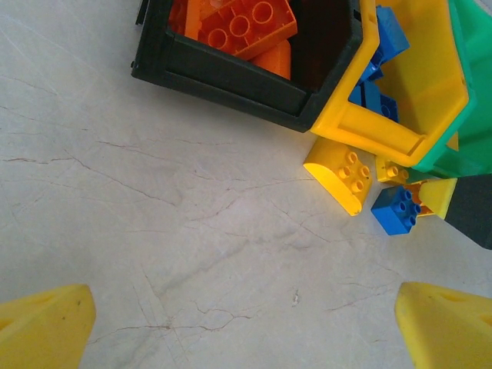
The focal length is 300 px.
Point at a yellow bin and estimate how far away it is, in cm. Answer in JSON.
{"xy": [424, 78], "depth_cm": 26.6}
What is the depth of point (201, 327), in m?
0.170
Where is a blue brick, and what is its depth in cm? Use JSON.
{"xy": [393, 209], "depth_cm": 25.5}
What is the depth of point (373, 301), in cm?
24.5
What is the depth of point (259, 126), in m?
0.226
